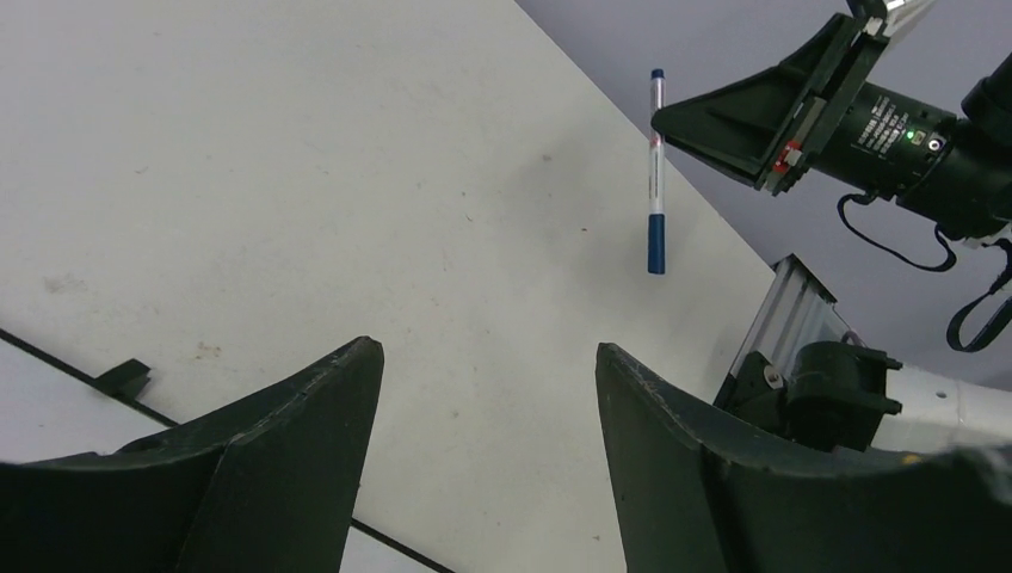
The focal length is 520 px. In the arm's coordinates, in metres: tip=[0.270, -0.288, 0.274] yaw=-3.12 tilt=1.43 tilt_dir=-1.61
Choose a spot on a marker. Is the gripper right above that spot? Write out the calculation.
Marker: pixel (655, 223)
Going straight down, the gripper lands at: (327, 488)
Gap right in the image: about 0.160 m
Gap up in the image: about 0.162 m
Image right, in the arm's axes = (cos(yaw), sin(yaw)) = (cos(-3.12), sin(-3.12)) = (-1.000, -0.022)
Image up, in the arm's axes = (-sin(yaw), cos(yaw)) = (0.022, -1.000)
Move = gap right * image right + gap up * image up = 0.160 * (-1.000, -0.022) + 0.162 * (0.022, -1.000) = (-0.156, -0.166) m
Goal = tip + move = (0.270, -0.288) + (-0.156, -0.166) = (0.114, -0.454) m
Length of the move = sqrt((-0.156)^2 + (-0.166)^2) = 0.228 m
Lined up (within 0.02 m)? 0.228 >= 0.02, so no
